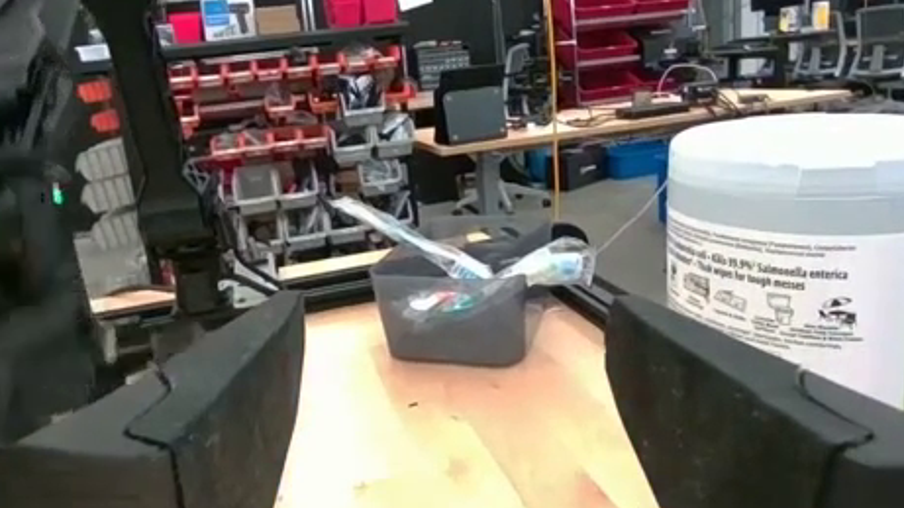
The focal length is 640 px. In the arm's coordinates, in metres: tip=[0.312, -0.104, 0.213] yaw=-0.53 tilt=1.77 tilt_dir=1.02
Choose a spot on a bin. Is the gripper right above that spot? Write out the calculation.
Bin: at (450, 312)
Spot straight below the gripper: below the image
Offset right in the image ≈ 0.026 m
Offset up in the image ≈ 0.413 m
Image right, in the arm's axes = (cos(yaw), sin(yaw)) = (cos(-0.53), sin(-0.53)) = (0.863, -0.506)
Image up, in the arm's axes = (-sin(yaw), cos(yaw)) = (0.506, 0.863)
Move = offset right * image right + offset up * image up = 0.026 * (0.863, -0.506) + 0.413 * (0.506, 0.863) = (0.231, 0.343) m
New position = tip + move = (0.312, -0.104) + (0.231, 0.343) = (0.543, 0.239) m
Length of the move = sqrt(0.231^2 + 0.343^2) = 0.414 m
Lined up (within 0.02 m)? 0.414 >= 0.02, so no
